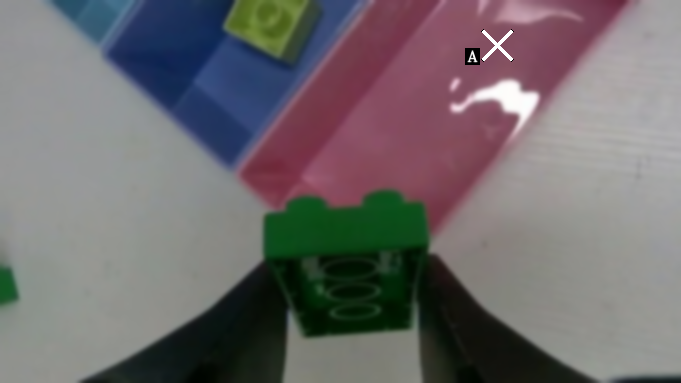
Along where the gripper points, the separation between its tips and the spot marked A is 0.15 m.
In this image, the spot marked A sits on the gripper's right.
